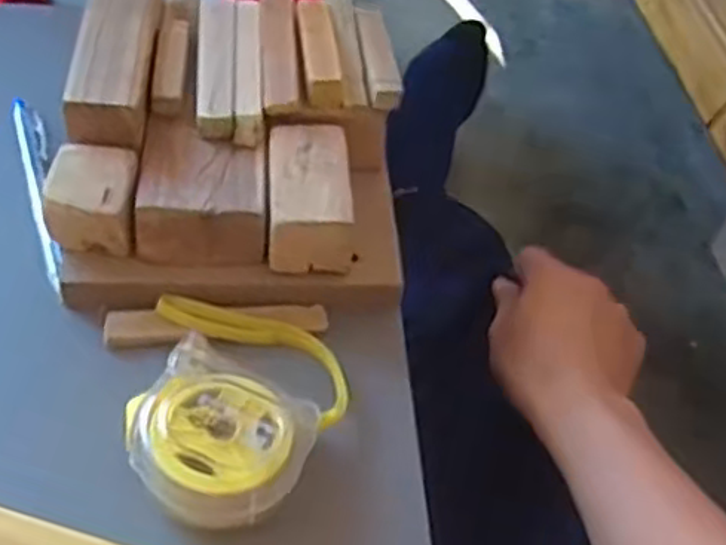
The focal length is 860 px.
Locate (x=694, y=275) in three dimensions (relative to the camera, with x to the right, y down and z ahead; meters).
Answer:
(0.302, 0.003, 0.796)

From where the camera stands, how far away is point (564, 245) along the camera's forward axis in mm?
819

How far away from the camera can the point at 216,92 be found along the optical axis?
0.414 metres

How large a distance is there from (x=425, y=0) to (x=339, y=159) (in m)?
0.736

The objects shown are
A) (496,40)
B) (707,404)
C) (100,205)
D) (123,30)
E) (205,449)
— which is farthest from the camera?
(496,40)

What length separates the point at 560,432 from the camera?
1.368 ft

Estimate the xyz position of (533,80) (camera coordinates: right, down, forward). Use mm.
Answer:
(195, -219, 987)

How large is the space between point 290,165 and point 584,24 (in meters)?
0.785

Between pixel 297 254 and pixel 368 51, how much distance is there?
121 mm

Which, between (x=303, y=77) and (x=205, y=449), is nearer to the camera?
(x=205, y=449)

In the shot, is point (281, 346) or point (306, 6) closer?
point (281, 346)

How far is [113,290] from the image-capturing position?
39.9cm

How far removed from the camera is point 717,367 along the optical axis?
73.7 cm

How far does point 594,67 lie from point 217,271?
0.727 meters

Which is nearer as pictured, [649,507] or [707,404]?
[649,507]

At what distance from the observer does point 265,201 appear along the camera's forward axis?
0.389m

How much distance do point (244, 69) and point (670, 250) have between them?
0.558 metres

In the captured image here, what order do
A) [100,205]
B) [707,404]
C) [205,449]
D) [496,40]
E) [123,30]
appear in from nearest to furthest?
[205,449]
[100,205]
[123,30]
[707,404]
[496,40]

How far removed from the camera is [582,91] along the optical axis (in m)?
0.974

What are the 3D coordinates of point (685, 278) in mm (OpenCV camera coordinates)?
(294, 5, 796)

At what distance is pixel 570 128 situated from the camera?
36.95 inches

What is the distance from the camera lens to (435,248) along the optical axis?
655 millimetres

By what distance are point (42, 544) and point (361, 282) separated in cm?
17.9
